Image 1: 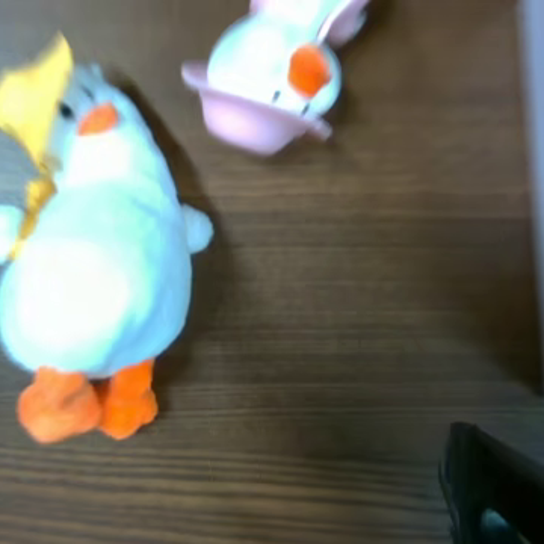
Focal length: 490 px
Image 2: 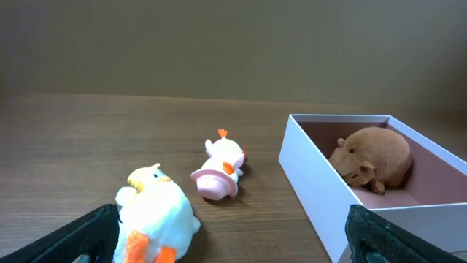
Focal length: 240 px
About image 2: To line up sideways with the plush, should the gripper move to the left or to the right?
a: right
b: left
a
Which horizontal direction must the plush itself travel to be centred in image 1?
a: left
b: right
b
